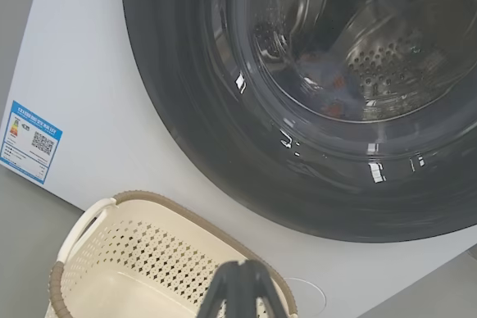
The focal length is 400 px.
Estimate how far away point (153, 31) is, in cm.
38.5
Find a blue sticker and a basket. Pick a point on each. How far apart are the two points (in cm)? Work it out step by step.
Blue sticker: at (33, 134), depth ≈ 52.2 cm
Basket: at (142, 256), depth ≈ 58.0 cm
Gap across the image ≈ 21.1 cm
Depth gap = 58.0 − 52.2 = 5.8 cm
Total distance = √(gap across the image² + depth gap²) = √(21.1² + 5.8²) = 21.9 cm
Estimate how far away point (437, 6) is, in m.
0.39
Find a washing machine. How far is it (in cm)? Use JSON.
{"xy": [361, 77], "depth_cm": 44.9}
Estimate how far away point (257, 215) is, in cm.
54.5
